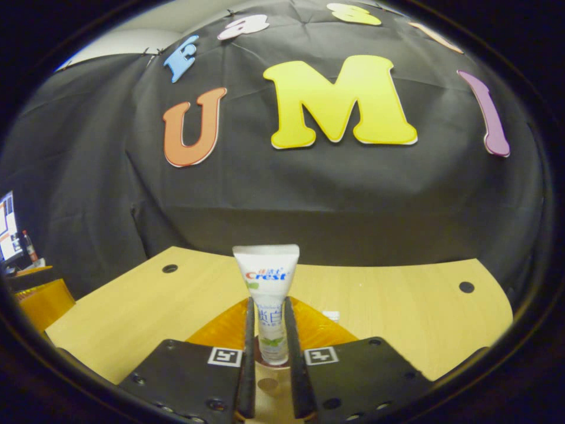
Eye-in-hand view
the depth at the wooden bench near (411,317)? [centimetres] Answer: 23.9 cm
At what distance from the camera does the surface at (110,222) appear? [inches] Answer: 19.2 in
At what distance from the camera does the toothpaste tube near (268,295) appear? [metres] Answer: 0.125 m
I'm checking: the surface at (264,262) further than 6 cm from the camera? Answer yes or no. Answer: Yes
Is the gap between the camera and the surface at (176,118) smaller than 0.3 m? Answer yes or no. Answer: No
